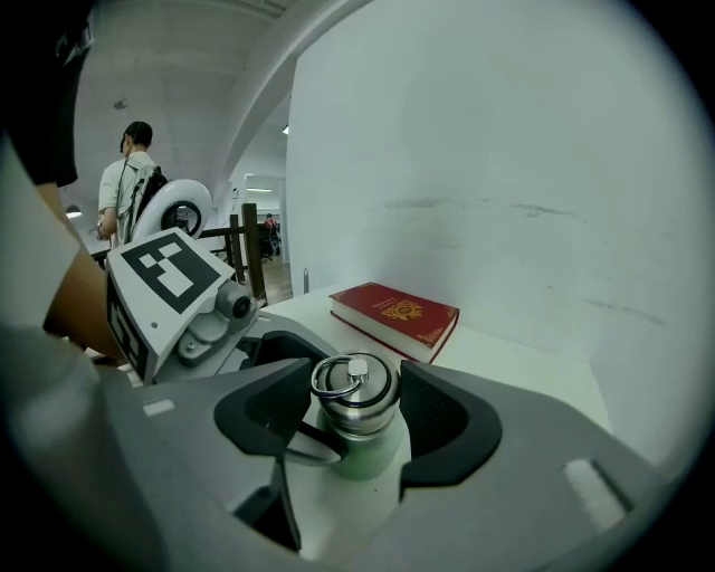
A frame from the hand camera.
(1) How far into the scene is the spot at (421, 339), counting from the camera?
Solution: ~26.2 cm
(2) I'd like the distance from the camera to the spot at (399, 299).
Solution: ~41.3 cm
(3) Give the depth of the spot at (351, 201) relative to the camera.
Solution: ~51.9 cm
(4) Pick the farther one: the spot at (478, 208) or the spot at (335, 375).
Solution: the spot at (478, 208)
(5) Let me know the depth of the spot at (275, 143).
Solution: ~307.8 cm
